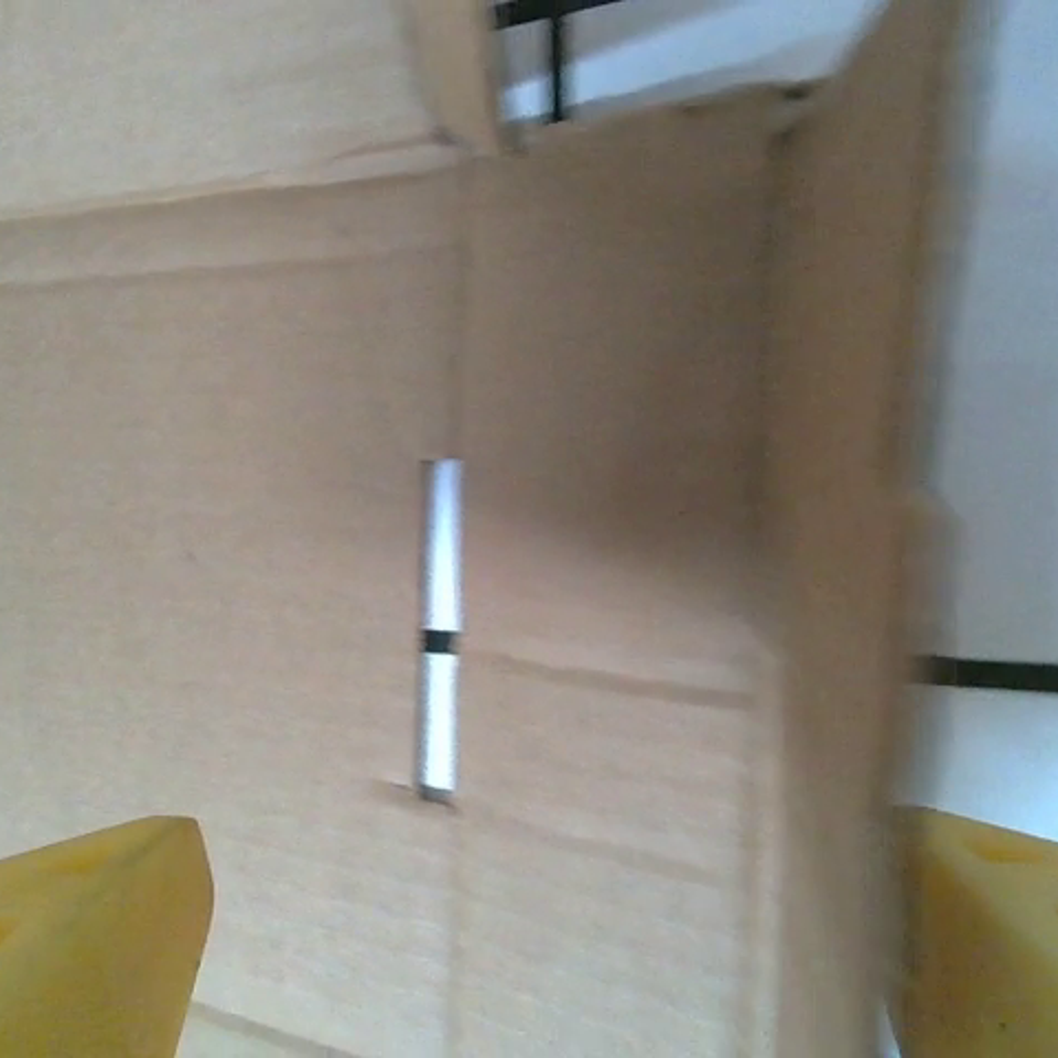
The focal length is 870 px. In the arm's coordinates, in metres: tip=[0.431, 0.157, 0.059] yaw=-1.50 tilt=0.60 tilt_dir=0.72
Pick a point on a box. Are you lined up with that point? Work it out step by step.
Box: at (128, 424)
Spot straight below the gripper: (642, 760)
Offset right in the picture ≈ -0.100 m
Offset up in the picture ≈ 0.059 m
Picture right, in the arm's axes = (cos(yaw), sin(yaw)) = (cos(-1.50), sin(-1.50)) = (0.071, -0.997)
Picture up, in the arm's axes = (-sin(yaw), cos(yaw)) = (0.997, 0.071)
Move = offset right * picture right + offset up * picture up = -0.100 * (0.071, -0.997) + 0.059 * (0.997, 0.071) = (0.052, 0.104) m
Goal = tip + move = (0.431, 0.157) + (0.052, 0.104) = (0.483, 0.261) m
Distance to move = sqrt(0.052^2 + 0.104^2) = 0.116 m
Lined up (within 0.02 m)? 0.116 >= 0.02, so no
